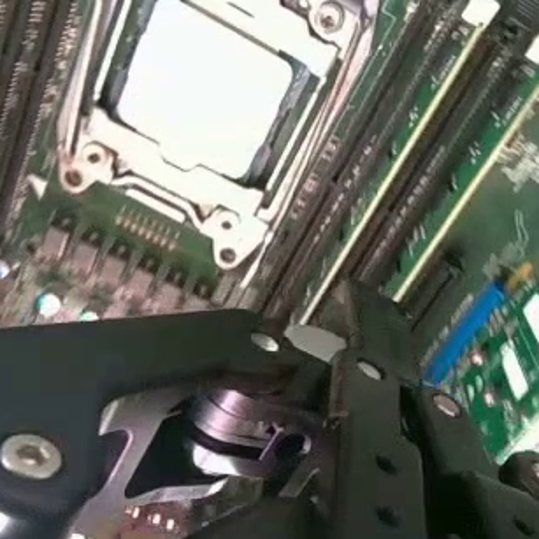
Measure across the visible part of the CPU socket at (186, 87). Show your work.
True size ≈ 7.9 cm
Edges: (76, 59), (332, 126)
Apparent size = √((332 − 76)² + (126 − 59)²) = 265 px
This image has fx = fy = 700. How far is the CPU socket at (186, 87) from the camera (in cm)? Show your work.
Distance = focal length × true size ÷ apparent size = 700 × 7.9 ÷ 265 = 20.9 cm
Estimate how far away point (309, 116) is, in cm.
21.1
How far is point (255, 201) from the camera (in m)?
0.22
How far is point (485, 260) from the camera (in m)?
0.24
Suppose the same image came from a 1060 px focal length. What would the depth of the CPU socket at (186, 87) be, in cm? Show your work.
Distance = focal length × true size ÷ apparent size = 1060 × 7.9 ÷ 265 = 31.6 cm
